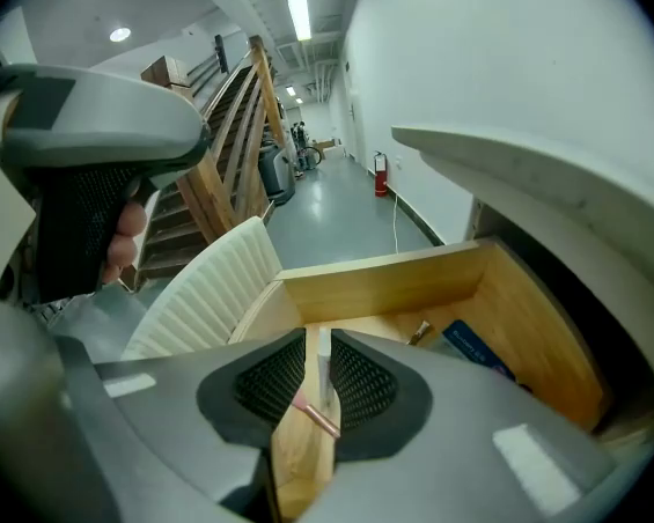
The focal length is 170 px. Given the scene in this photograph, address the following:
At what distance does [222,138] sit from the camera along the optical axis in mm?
839

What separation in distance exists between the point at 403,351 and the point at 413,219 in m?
1.403

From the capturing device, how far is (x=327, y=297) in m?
0.216

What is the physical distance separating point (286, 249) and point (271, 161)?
1.100m

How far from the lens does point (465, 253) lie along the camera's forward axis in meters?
0.175

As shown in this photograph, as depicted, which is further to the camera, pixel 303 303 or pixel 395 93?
pixel 395 93

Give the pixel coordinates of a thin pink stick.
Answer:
(320,417)

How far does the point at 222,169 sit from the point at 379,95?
1.579 m

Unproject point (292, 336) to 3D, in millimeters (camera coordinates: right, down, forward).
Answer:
(-20, 44, 98)

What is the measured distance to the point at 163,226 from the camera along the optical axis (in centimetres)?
133.5

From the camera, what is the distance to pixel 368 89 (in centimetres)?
140.5

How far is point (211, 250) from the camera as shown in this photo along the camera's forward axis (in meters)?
0.129

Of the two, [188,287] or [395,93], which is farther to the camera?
[395,93]

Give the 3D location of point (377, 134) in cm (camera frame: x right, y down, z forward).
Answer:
(57.7, -139.3, 161.4)

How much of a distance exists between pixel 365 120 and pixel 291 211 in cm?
161.5

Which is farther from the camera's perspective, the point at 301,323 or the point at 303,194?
the point at 303,194

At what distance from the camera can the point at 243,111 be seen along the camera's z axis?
1182mm

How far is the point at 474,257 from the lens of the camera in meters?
0.177
